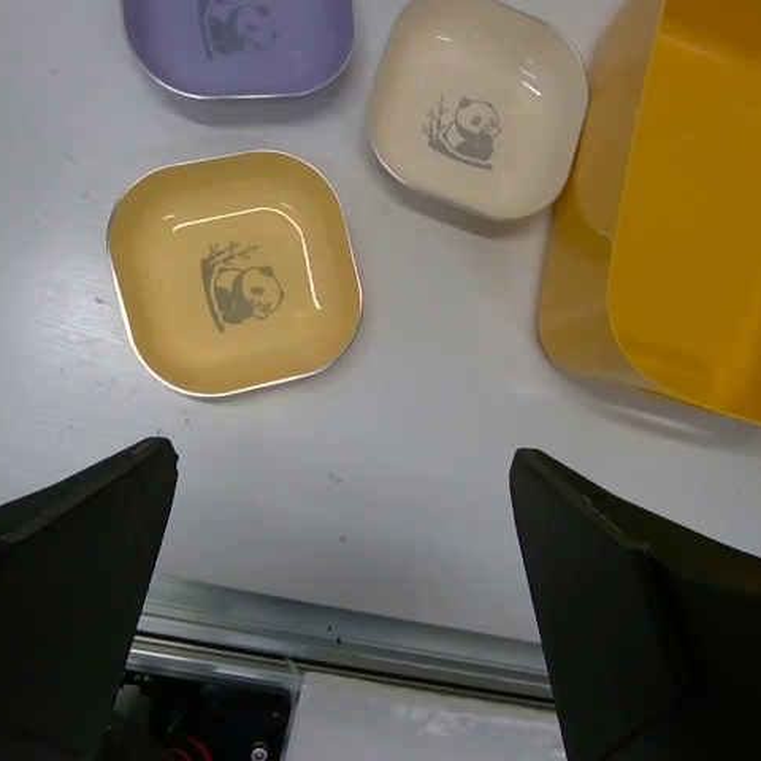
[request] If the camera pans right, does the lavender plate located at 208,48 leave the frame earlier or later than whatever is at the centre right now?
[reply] earlier
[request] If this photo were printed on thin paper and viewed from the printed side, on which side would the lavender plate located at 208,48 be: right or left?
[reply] left
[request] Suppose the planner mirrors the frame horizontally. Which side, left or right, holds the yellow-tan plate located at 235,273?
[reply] right
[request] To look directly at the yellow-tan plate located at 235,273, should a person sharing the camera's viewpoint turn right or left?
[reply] left
